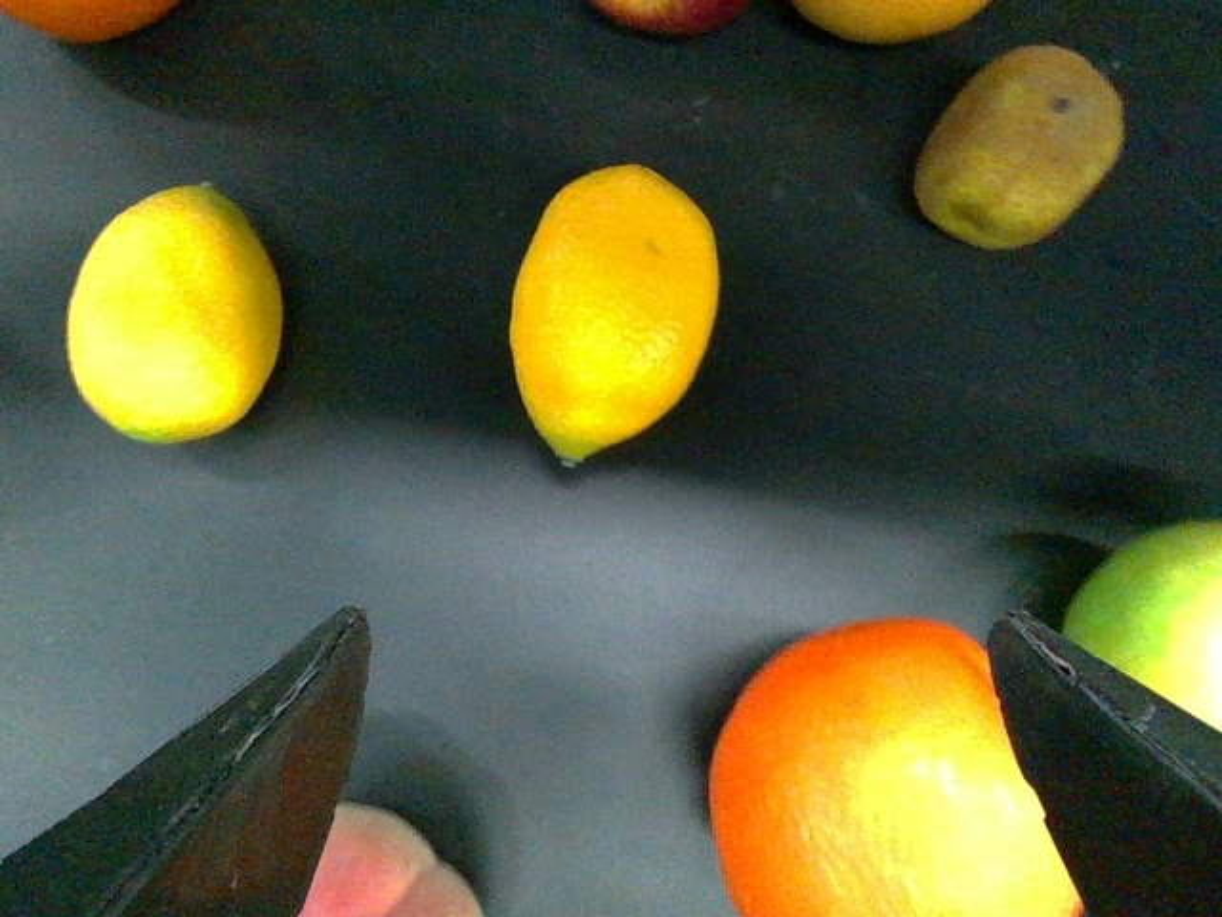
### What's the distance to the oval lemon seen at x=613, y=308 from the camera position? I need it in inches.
Roughly 8.1 in

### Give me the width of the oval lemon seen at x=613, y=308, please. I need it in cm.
Roughly 5.7 cm

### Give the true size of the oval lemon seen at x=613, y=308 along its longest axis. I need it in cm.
Roughly 8.6 cm

